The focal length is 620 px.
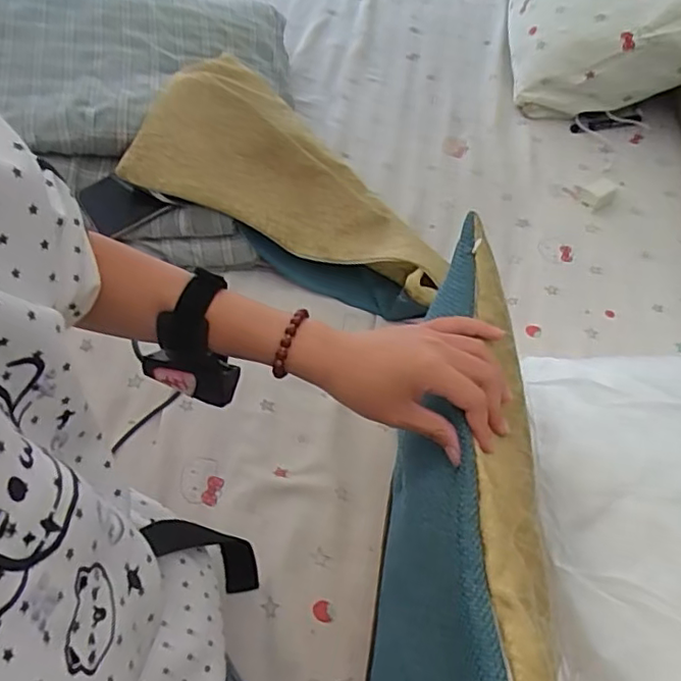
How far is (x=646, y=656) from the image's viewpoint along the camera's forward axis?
52.1 cm

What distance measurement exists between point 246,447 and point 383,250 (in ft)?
1.022

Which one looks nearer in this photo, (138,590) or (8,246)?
(8,246)

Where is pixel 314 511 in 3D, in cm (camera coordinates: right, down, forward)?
(-2.8, 18.1, 65.4)

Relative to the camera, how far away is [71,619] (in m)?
0.265

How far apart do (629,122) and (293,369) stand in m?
0.943

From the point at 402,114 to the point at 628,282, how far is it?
490mm

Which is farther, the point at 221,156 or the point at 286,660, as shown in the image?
the point at 221,156

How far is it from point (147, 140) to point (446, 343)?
52.7 centimetres

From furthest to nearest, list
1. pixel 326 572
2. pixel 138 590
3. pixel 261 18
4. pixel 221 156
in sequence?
pixel 261 18, pixel 221 156, pixel 326 572, pixel 138 590

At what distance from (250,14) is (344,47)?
9.43 inches

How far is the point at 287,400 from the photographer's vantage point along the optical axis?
733 millimetres

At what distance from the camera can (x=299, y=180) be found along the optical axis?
83.1 centimetres

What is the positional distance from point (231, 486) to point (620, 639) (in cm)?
39.4

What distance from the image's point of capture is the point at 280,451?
0.692 m

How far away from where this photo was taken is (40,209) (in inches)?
11.38

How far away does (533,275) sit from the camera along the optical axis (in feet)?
2.938

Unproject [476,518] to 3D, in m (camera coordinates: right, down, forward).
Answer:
(0.085, 0.111, 0.384)

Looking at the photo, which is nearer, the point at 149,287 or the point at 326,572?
the point at 149,287

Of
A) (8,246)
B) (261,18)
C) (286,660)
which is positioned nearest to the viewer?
(8,246)

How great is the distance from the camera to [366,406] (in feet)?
1.418

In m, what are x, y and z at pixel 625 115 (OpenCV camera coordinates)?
(0.507, -0.400, 1.098)

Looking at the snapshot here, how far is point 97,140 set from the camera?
30.62 inches
